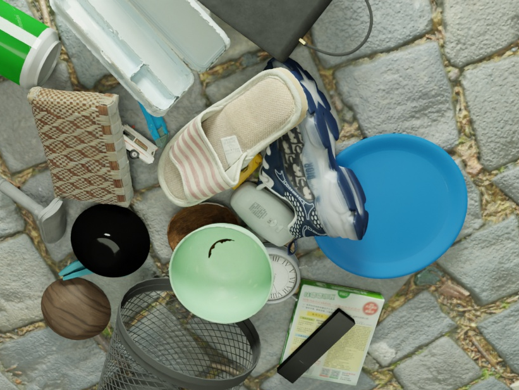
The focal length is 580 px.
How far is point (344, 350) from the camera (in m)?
0.929
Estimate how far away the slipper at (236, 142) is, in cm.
77.6
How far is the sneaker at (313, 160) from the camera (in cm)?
79.8
